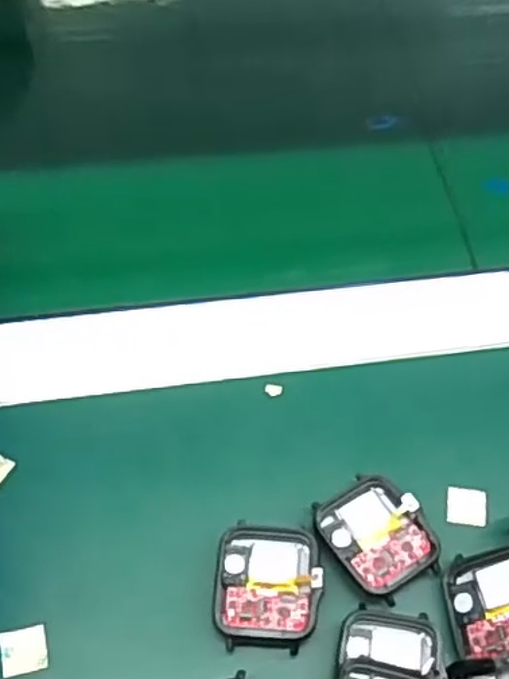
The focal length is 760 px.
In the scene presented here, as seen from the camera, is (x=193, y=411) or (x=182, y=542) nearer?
(x=182, y=542)

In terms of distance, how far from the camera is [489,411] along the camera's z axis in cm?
32.1

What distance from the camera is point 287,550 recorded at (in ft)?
0.917

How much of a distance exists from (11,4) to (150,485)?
912 millimetres

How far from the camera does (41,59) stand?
109.8 centimetres

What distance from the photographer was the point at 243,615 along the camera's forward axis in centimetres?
26.4

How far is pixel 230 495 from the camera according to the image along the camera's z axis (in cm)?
29.8

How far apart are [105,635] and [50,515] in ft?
0.175

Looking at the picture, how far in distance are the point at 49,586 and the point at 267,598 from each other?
81 mm

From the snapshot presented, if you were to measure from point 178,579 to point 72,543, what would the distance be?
4.3 centimetres

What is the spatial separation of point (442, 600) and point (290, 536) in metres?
0.062

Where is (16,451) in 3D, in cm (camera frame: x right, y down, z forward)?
(-9.5, 4.6, 31.1)

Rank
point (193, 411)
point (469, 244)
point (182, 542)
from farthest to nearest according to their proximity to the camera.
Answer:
1. point (469, 244)
2. point (193, 411)
3. point (182, 542)

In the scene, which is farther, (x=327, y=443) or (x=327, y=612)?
(x=327, y=443)

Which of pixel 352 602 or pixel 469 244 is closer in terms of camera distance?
pixel 352 602

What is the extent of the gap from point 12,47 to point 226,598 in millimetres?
924

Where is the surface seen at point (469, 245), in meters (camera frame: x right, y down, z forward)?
(0.299, -0.125, 1.078)

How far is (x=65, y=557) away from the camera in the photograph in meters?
0.284

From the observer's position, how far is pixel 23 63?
1.051 m

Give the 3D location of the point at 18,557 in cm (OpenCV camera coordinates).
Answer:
(-8.9, 8.2, 28.4)

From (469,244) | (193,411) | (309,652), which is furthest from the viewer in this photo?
(469,244)

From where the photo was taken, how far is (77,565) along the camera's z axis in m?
0.282

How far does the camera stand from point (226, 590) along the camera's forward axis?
269mm
